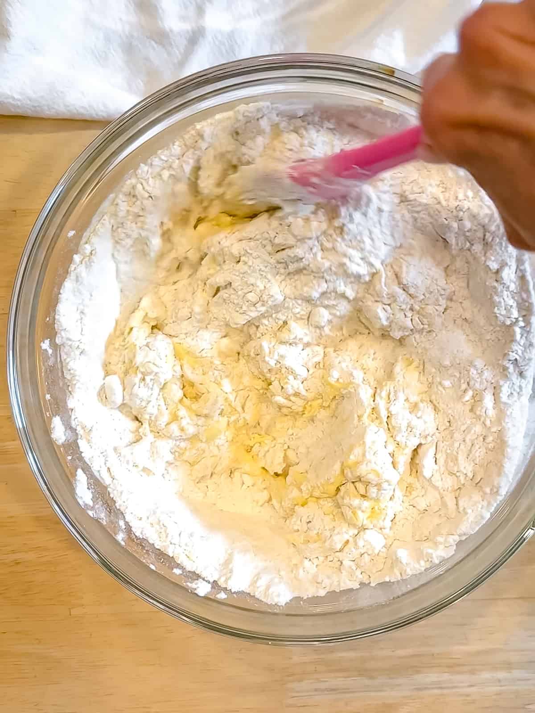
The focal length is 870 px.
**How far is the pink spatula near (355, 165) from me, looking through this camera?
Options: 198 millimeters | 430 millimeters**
430 millimeters

